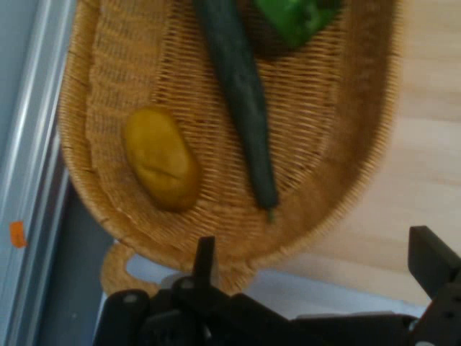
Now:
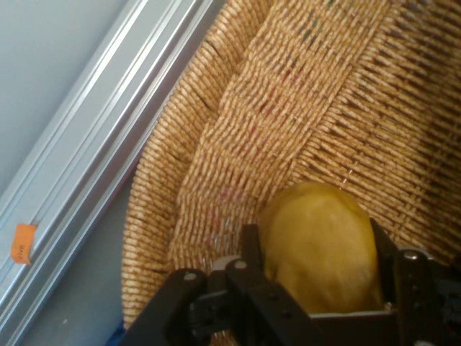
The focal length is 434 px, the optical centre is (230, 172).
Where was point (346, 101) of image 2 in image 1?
[163, 59]
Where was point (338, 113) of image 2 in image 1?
[162, 67]
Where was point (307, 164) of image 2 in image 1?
[156, 100]
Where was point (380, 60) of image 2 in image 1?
[172, 32]
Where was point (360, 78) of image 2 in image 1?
[165, 45]
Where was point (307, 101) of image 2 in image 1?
[142, 67]
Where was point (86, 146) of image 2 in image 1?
[35, 157]
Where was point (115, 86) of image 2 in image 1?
[40, 112]
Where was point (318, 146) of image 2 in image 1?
[158, 88]
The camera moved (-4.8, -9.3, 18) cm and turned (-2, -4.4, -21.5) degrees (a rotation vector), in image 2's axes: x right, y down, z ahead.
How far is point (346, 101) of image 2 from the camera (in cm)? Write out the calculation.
Same point in image 1: (163, 59)
Lens distortion: small
Corrected for the turn = (163, 59) rotated by (2, 4.4, 21.5) degrees = (244, 33)
Shift in x = 244 − 346 = -102 px
Pixels from centre = 244 − 230 = 14 px
Depth = (focal length × move right − pixels from centre × move ahead) ÷ shift = (434 × (-4.8) − 14 × 18) ÷ (-102) = (-2083.2 − 252) ÷ (-102) = -2335.2 ÷ (-102) = 22.9 cm
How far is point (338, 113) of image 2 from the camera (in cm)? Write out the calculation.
Same point in image 1: (162, 67)
Lens distortion: small
Corrected for the turn = (162, 67) rotated by (2, 4.4, 21.5) degrees = (241, 40)
Shift in x = 241 − 338 = -97 px
Pixels from centre = 241 − 230 = 11 px
Depth = (focal length × move right − pixels from centre × move ahead) ÷ shift = (434 × (-4.8) − 11 × 18) ÷ (-97) = (-2083.2 − 198) ÷ (-97) = -2281.2 ÷ (-97) = 23.5 cm
